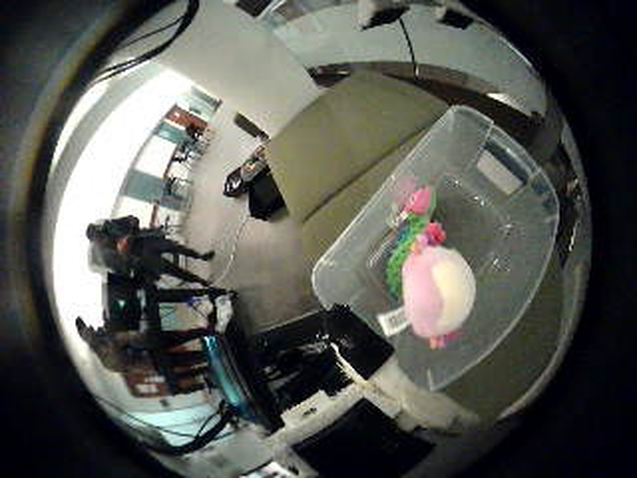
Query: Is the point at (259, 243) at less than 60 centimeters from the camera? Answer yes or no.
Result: No.
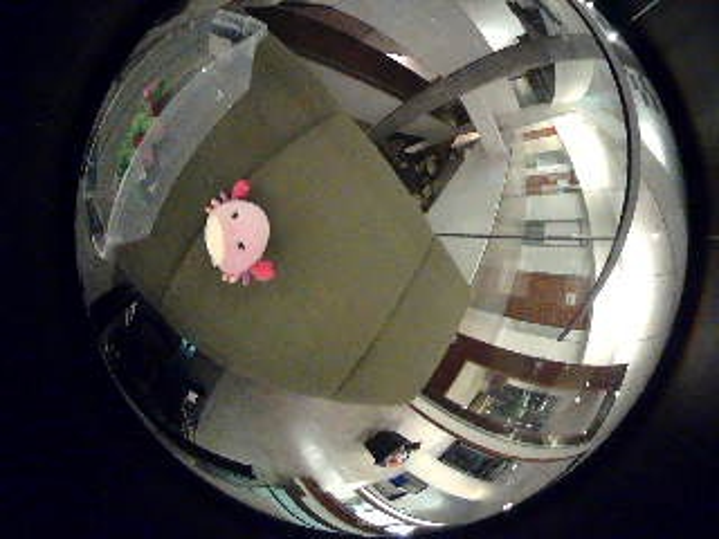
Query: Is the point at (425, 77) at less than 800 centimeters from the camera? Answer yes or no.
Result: Yes.
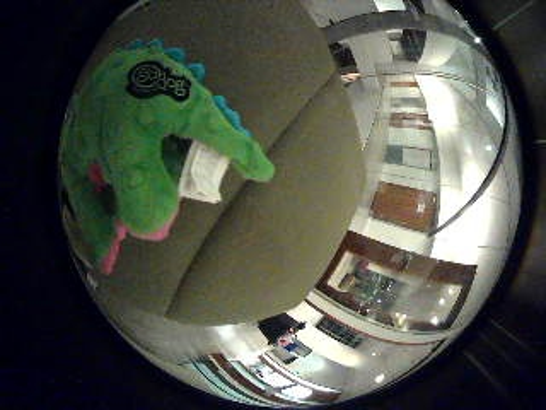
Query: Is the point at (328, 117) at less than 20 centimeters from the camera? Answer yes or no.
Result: No.
